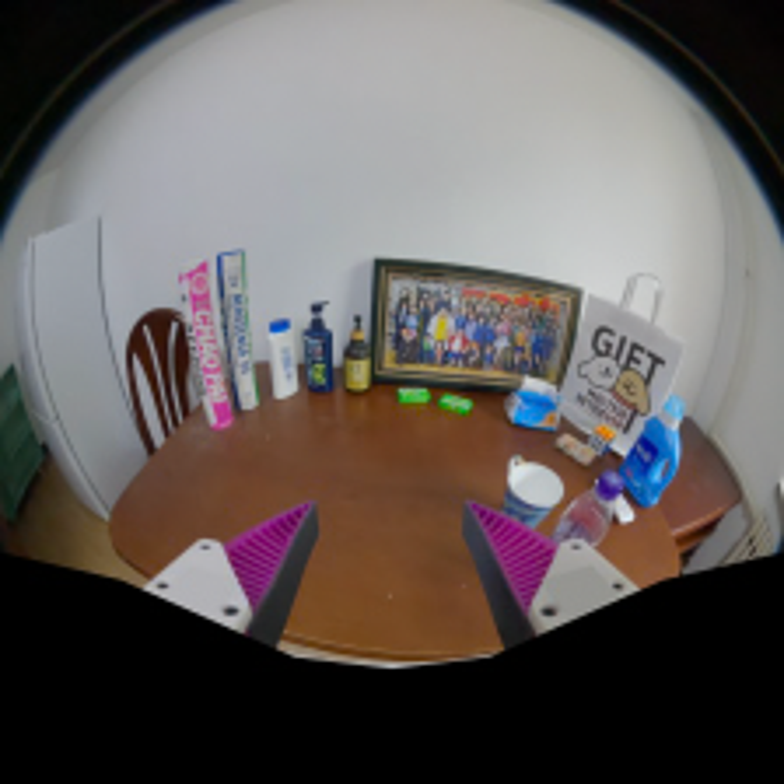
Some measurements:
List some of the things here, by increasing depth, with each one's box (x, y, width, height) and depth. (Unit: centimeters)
clear plastic bottle: [553, 469, 70, 77]; 26.4 cm
white mug: [504, 455, 60, 73]; 40.7 cm
white gift bag: [560, 273, 122, 182]; 58.2 cm
blue tissue pack: [504, 378, 56, 52]; 69.9 cm
white bottle: [270, 318, 28, 81]; 70.7 cm
dark blue pump bottle: [304, 301, 28, 91]; 73.0 cm
brown pump bottle: [343, 315, 28, 77]; 76.2 cm
small green box: [438, 396, 34, 20]; 76.4 cm
framed group photo: [371, 259, 210, 129]; 81.0 cm
wooden chair: [126, 308, 63, 147]; 82.0 cm

